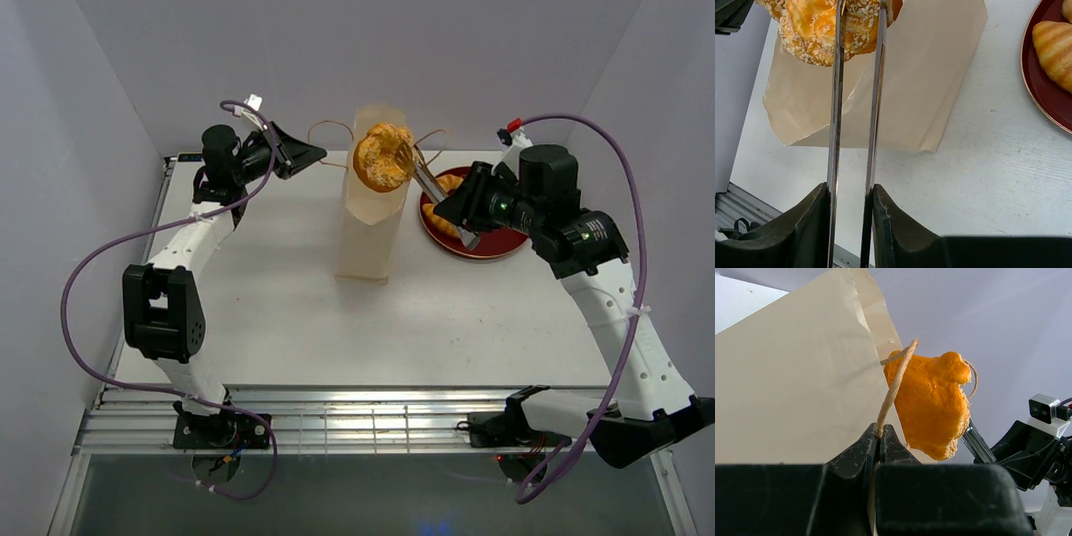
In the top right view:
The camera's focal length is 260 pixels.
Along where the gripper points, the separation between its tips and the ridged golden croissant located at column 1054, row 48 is 26 cm.
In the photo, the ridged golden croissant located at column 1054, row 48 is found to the right of the gripper.
